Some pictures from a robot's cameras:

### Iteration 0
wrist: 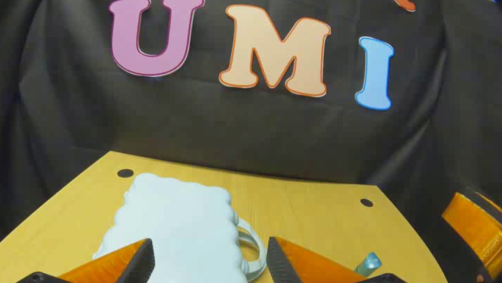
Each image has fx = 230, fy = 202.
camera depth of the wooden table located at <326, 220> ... 572 millimeters
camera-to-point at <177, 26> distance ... 550 millimeters
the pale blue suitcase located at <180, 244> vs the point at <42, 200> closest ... the pale blue suitcase located at <180, 244>

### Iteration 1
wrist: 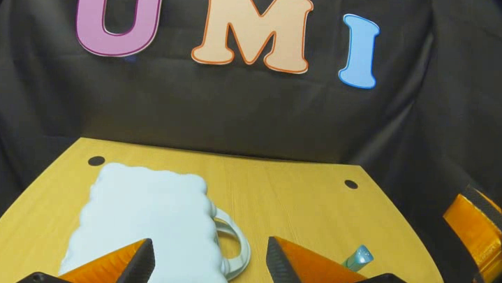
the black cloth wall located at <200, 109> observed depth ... 633 millimeters
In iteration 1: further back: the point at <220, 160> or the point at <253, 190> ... the point at <220, 160>

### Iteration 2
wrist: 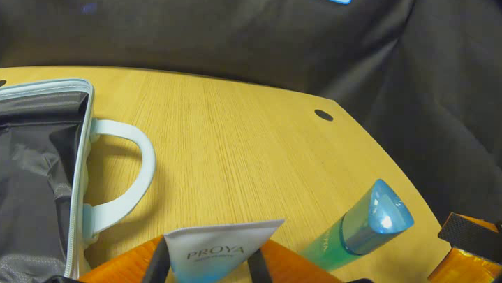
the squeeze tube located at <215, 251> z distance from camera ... 98 millimeters
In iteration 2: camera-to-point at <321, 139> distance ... 446 millimeters
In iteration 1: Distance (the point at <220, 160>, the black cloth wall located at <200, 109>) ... 197 millimeters
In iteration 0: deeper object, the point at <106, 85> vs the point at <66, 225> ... the point at <106, 85>
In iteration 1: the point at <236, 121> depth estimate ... 674 millimeters
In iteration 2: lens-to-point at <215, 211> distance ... 224 millimeters
